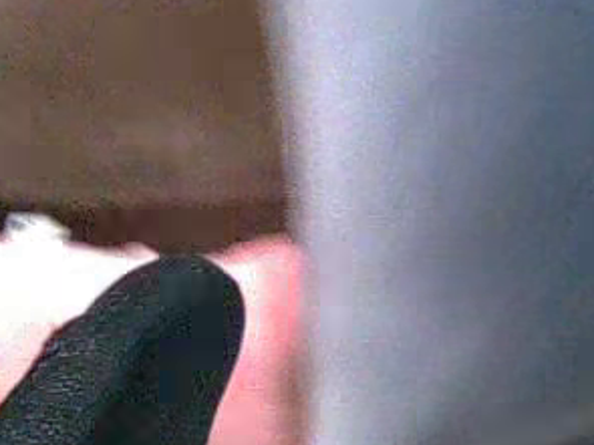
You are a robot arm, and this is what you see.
> is the camera less than 90 cm away from the spot at pixel (69, 139)
Reply YES or NO.
YES
> How far from the camera would you say the spot at pixel (123, 190) is? Answer in centimeters. Digits only.
45.0
> Quick one: depth of the spot at pixel (129, 5)? Answer in centimeters. Digits only.
50.6
> Check if the spot at pixel (109, 67) is closer to camera than the spot at pixel (162, 329). Reply YES or NO.
NO
> what is distance between the spot at pixel (123, 190) and the spot at pixel (129, 5)
Answer in centimeters. Digits only.
12.4
> Estimate how far from the lens the spot at pixel (123, 95) is. Answer in centimeters. Digits only.
46.0
> What is the distance between the spot at pixel (109, 67) and the spot at pixel (123, 95), measured point to point? Answer in centimeters. Digits only.
2.5
> Determine whether the spot at pixel (5, 254) is located at a distance greater than 30 cm from the camera. Reply YES or NO.
YES
